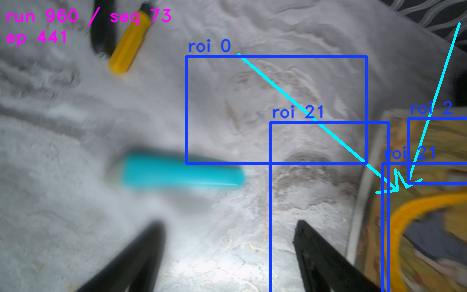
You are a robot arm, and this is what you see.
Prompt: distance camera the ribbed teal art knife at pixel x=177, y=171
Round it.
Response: 0.19 m

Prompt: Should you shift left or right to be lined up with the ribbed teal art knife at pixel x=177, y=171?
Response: Left

